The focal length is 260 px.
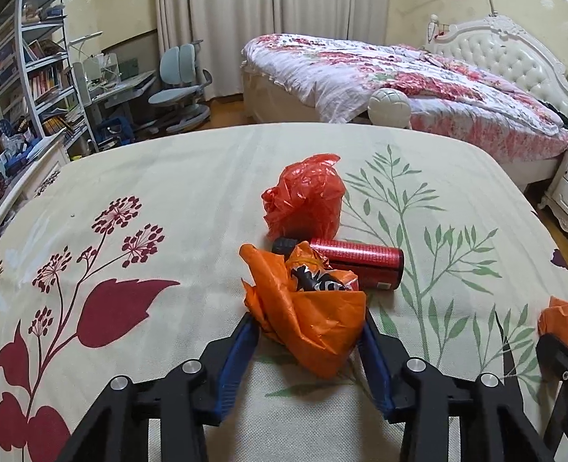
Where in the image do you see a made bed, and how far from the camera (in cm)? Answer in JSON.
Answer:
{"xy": [407, 76], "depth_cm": 55.3}

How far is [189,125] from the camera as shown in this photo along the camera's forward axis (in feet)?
6.414

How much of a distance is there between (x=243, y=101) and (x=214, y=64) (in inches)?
20.86

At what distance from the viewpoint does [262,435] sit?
0.086 meters

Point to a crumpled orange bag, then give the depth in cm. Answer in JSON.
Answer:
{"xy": [302, 320], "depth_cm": 9.2}

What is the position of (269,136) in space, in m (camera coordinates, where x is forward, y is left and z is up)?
(0.288, 0.019, 0.111)

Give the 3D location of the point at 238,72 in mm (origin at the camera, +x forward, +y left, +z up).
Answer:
(2296, 494, 1652)

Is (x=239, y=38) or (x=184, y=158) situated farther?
(x=239, y=38)

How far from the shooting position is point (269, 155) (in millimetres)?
253

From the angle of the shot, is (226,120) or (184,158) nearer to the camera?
(184,158)

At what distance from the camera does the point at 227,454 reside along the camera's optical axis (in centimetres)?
7.9

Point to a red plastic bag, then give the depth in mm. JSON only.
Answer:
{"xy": [302, 198], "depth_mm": 138}

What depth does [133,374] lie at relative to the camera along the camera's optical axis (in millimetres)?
106

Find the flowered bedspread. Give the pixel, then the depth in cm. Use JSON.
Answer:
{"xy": [155, 189], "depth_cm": 22.9}

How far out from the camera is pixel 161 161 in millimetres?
271

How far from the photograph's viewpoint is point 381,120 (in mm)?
468

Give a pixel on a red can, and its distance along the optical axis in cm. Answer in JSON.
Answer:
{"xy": [357, 261], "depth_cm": 12.5}

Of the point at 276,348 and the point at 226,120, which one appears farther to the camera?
the point at 226,120

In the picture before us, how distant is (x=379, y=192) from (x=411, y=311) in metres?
0.107

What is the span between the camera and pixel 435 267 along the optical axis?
0.144 metres

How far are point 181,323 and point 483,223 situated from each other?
0.239 metres

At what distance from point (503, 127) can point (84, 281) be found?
3.553ft
